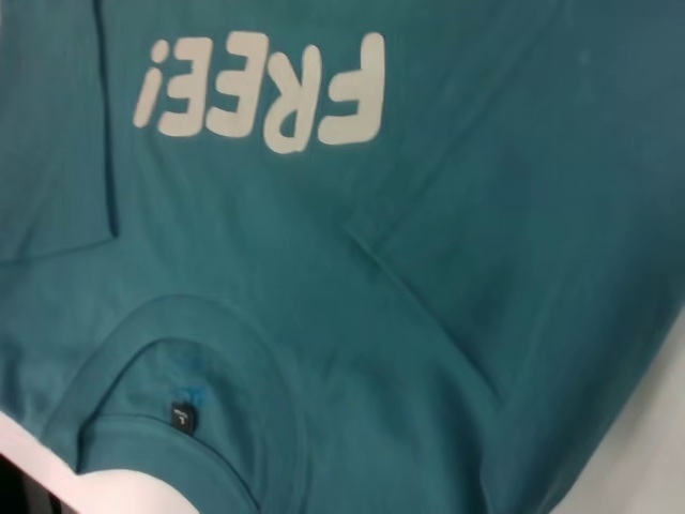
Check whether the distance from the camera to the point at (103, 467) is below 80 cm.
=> Yep
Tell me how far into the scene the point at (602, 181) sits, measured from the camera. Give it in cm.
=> 23.1 cm
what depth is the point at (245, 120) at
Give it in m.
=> 0.335 m
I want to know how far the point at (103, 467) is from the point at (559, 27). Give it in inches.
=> 13.1 in
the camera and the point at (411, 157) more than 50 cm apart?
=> Nope
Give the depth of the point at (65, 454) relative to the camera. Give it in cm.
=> 40.0 cm
